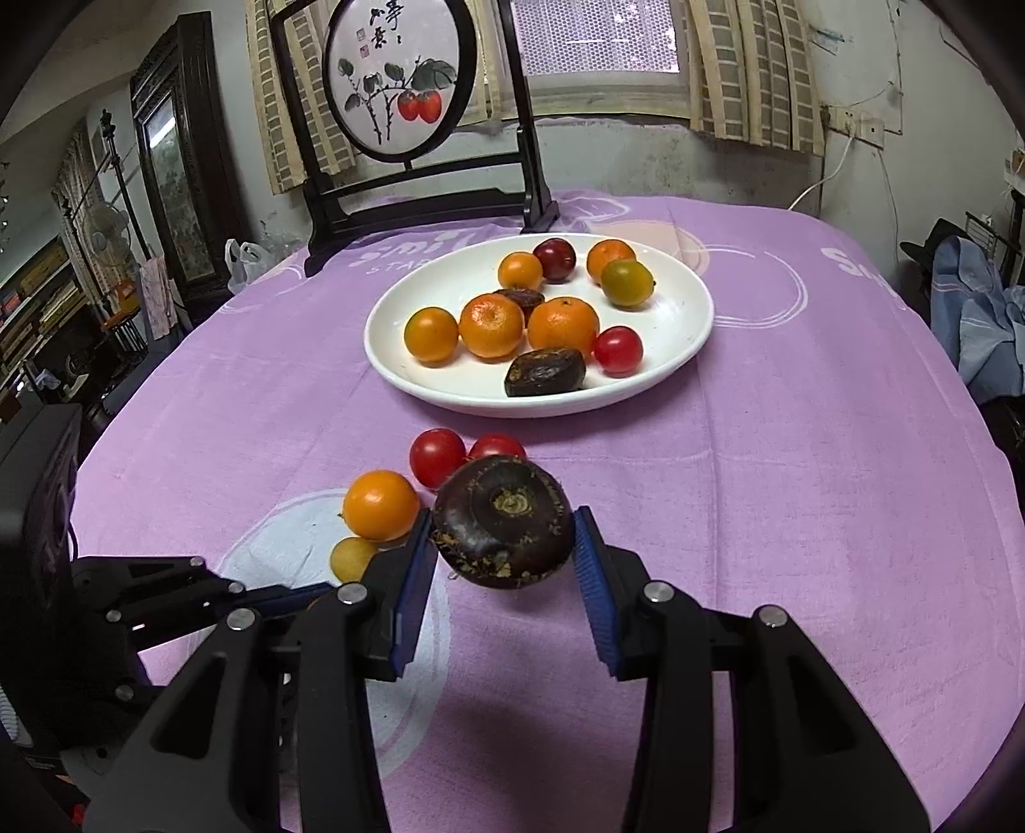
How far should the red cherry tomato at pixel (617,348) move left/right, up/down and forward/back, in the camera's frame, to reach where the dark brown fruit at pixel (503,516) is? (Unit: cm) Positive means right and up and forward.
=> (-6.5, -6.8, -11.3)
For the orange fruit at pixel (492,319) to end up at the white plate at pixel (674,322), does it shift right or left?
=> right
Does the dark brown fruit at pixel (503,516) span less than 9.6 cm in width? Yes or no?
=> yes
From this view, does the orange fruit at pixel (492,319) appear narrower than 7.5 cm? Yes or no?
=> yes
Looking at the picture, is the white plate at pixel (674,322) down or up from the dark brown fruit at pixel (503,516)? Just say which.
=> up
